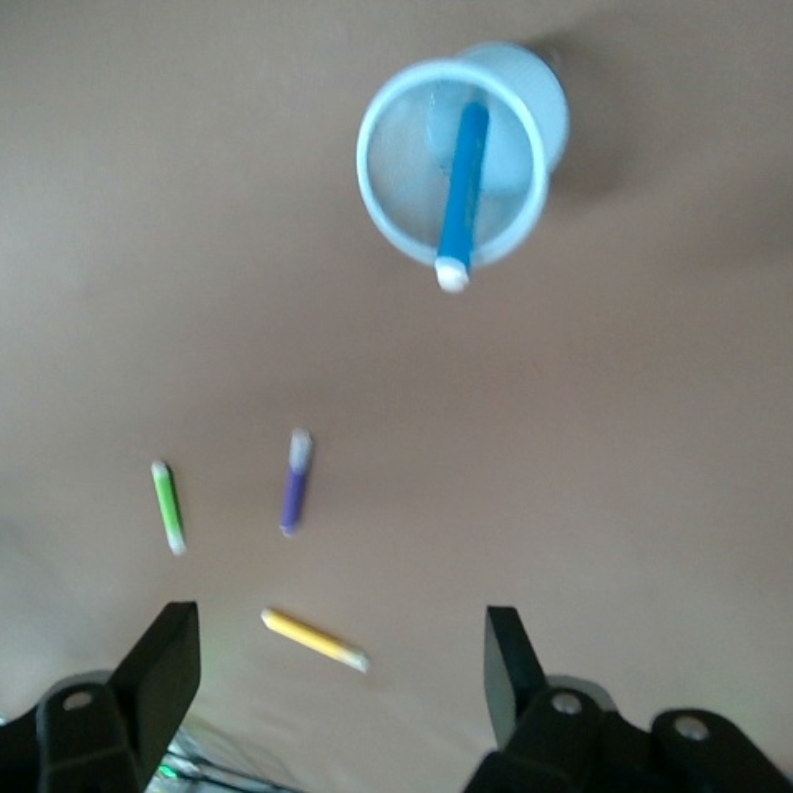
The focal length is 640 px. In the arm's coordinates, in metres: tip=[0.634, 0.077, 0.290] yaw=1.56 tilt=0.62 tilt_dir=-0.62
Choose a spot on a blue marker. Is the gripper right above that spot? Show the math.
Blue marker: pixel (303, 445)
Going straight down, the gripper lands at: (549, 238)
Offset right in the image ≈ -0.189 m
Offset up in the image ≈ -0.219 m
Image right, in the arm's axes = (cos(yaw), sin(yaw)) = (cos(1.56), sin(1.56)) = (0.011, 1.000)
Image up, in the arm's axes = (-sin(yaw), cos(yaw)) = (-1.000, 0.011)
Move = offset right × image right + offset up × image up = -0.189 × (0.011, 1.000) + (-0.219) × (-1.000, 0.011) = (0.217, -0.191) m
Target = tip + move = (0.634, 0.077) + (0.217, -0.191) = (0.851, -0.114) m
Length of the move = √(0.217² + (-0.191)²) = 0.289 m
Lined up (within 0.02 m)? 0.289 ≥ 0.02, so no
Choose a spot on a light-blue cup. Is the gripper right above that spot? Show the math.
Light-blue cup: pixel (408, 169)
Going straight down, the gripper lands at: (549, 238)
Offset right in the image ≈ -0.074 m
Offset up in the image ≈ 0.045 m
Image right, in the arm's axes = (cos(yaw), sin(yaw)) = (cos(1.56), sin(1.56)) = (0.011, 1.000)
Image up, in the arm's axes = (-sin(yaw), cos(yaw)) = (-1.000, 0.011)
Move = offset right × image right + offset up × image up = -0.074 × (0.011, 1.000) + 0.045 × (-1.000, 0.011) = (-0.046, -0.074) m
Target = tip + move = (0.634, 0.077) + (-0.046, -0.074) = (0.588, 0.003) m
Length of the move = √((-0.046)² + (-0.074)²) = 0.087 m
Lined up (within 0.02 m)? 0.087 ≥ 0.02, so no
